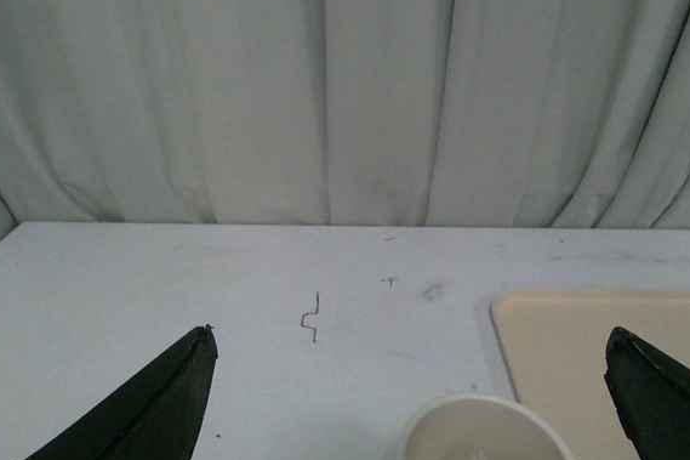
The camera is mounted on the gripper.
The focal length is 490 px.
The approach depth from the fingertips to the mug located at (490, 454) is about 114 millimetres.
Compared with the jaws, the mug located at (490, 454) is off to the right.
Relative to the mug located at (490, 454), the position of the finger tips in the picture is higher.
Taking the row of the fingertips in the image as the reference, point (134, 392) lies below it.
